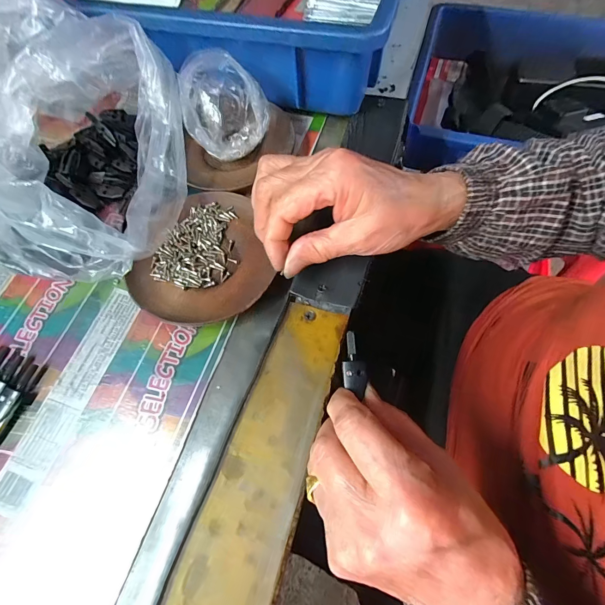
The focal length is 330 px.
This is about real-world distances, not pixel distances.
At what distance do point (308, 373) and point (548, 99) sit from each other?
505 millimetres

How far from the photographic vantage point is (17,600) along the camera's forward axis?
18.1cm

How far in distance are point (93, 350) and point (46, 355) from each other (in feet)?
0.11

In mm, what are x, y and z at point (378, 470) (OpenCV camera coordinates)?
(32, 71, 141)

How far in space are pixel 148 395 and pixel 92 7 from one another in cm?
32.0

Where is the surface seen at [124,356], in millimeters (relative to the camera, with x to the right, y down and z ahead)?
(-127, 39, 237)

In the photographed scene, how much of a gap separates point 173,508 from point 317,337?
0.14m

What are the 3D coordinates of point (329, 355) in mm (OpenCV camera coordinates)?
(19, 37, 232)

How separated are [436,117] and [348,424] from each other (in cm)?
55.3

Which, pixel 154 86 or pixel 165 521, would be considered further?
pixel 154 86

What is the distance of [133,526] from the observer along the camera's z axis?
191mm

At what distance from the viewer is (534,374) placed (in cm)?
25.1

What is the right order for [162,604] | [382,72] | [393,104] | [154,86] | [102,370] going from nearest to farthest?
[162,604] < [102,370] < [154,86] < [393,104] < [382,72]

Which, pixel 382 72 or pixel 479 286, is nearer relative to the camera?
pixel 382 72

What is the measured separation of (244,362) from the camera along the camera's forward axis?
8.86 inches

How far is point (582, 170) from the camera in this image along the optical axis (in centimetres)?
25.0

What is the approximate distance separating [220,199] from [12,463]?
22.9 centimetres

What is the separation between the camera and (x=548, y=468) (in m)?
0.21

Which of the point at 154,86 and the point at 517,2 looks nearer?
the point at 154,86

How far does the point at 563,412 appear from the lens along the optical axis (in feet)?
0.71

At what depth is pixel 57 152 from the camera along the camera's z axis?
0.967 ft

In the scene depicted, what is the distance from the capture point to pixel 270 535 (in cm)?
18.8

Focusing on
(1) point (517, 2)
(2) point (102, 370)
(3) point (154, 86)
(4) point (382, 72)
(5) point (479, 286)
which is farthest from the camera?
(1) point (517, 2)
